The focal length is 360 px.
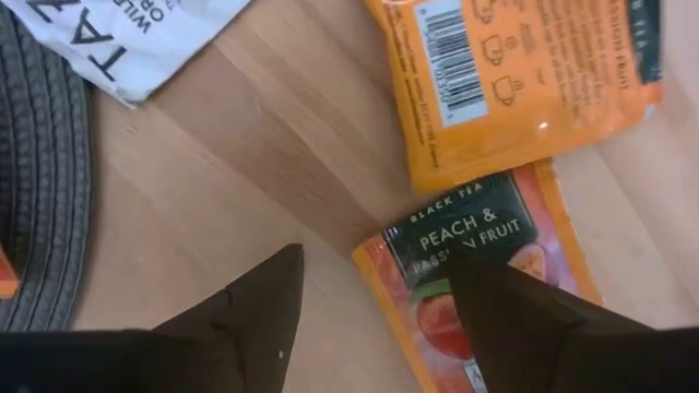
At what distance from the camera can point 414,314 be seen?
0.113m

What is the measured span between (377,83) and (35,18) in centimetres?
8.3

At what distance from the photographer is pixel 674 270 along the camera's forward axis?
115 millimetres

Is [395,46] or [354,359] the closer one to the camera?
[395,46]

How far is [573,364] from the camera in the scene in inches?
2.27

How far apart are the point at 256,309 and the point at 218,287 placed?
0.170 ft

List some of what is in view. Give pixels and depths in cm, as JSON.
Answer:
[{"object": "orange sachet", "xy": [513, 81], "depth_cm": 9.4}, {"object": "white sachet", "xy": [132, 32], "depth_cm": 8.6}]

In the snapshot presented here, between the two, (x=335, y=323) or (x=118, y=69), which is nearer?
(x=118, y=69)

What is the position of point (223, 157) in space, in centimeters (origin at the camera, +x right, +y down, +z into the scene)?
(-3.5, -1.1, 9.9)

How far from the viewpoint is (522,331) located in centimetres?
7.1

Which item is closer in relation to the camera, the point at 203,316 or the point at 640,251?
the point at 203,316

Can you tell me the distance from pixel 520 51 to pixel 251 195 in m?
0.083

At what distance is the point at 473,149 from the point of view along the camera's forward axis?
9.6 cm

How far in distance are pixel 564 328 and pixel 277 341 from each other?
0.056 meters

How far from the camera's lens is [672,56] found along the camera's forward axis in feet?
0.316

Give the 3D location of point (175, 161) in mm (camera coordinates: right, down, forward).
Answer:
(-48, -11, 99)

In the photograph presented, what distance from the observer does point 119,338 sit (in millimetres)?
34

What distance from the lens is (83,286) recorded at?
0.108 m
